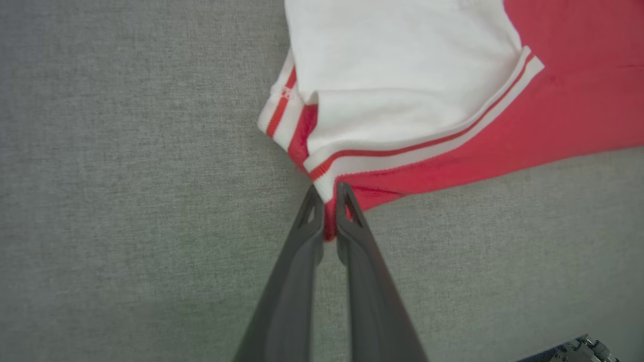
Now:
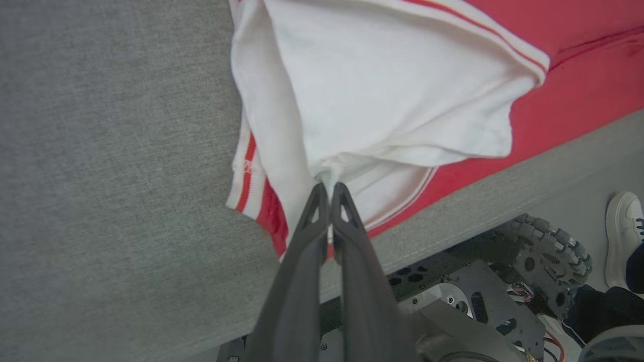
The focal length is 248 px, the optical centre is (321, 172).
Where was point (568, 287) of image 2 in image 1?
out of view
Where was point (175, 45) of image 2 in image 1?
[250, 172]
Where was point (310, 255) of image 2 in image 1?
on the gripper
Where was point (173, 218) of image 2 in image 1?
[216, 336]
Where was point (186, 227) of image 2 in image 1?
[226, 346]
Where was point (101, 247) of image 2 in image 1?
[143, 353]
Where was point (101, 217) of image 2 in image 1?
[149, 326]
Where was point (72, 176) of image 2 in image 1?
[131, 283]
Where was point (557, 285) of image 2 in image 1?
out of view
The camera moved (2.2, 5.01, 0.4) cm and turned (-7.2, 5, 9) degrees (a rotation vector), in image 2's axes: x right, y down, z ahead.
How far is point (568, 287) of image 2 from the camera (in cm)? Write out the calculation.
Match in image 1: out of view, so can't triangulate
Depth ≈ 44.2 cm
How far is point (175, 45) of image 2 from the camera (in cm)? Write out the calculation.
Match in image 1: (250, 172)
Lens distortion: small
With the camera's turn undone = (250, 172) rotated by (7.2, -5, -9) degrees = (224, 154)
Disparity in y = 154 - 45 = 109 px
Pixels from centre = 154 - 172 = -18 px
Depth = (focal length · move down - pixels from centre · move ahead) / disparity = (248 · 5.01 - (-18) · 0.4) / 109 = (1242.48 - (-7.2)) / 109 = 1249.68 / 109 = 11.5 cm
